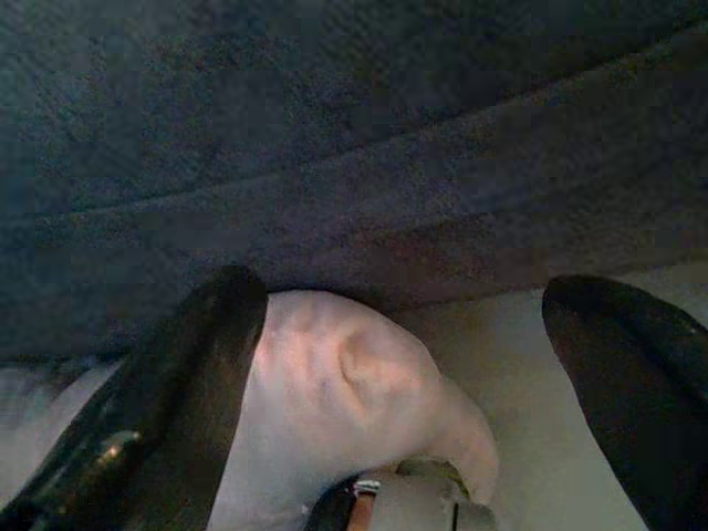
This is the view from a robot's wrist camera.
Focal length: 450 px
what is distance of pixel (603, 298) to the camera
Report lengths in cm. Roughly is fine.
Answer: 8
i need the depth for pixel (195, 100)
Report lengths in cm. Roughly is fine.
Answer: 12
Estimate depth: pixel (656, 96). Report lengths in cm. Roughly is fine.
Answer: 12
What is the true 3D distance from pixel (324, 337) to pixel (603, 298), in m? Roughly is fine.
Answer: 0.11
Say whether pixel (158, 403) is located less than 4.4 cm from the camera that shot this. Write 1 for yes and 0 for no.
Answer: 0
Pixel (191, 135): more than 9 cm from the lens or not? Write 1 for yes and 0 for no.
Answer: 1
